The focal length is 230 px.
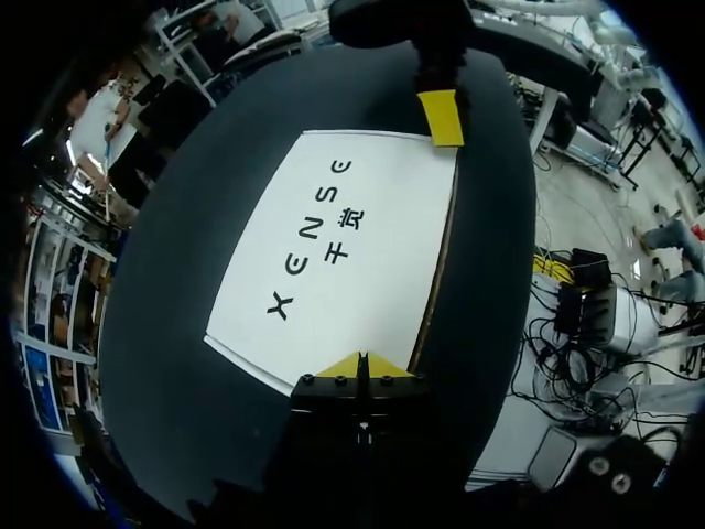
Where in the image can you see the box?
[342,252]

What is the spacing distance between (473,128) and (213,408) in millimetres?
404

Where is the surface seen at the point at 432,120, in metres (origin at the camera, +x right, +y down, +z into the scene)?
(0.045, -0.099, 0.123)

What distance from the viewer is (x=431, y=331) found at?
15.1cm

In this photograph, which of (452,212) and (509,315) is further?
(452,212)

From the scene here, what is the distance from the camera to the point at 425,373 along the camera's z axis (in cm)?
14.4

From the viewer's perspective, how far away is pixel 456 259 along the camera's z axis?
0.536 ft

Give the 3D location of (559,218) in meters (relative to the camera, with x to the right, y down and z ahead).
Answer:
(1.018, -0.279, 0.860)

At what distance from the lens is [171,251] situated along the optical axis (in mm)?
249

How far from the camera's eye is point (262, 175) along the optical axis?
0.244 metres

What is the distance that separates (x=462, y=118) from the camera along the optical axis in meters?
0.118

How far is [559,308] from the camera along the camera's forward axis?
66.4cm

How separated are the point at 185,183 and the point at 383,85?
1.209 ft

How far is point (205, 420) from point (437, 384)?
0.229 meters

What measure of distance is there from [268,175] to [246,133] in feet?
0.489

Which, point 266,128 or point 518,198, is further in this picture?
point 266,128

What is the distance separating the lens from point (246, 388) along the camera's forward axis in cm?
16.6

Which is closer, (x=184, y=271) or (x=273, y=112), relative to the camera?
(x=184, y=271)
